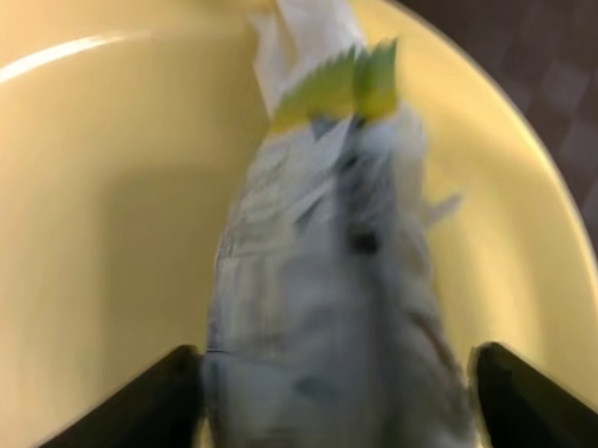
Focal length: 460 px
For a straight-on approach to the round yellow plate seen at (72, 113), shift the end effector 6 cm to the left and 4 cm up.
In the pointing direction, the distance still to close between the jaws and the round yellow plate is 4 cm.
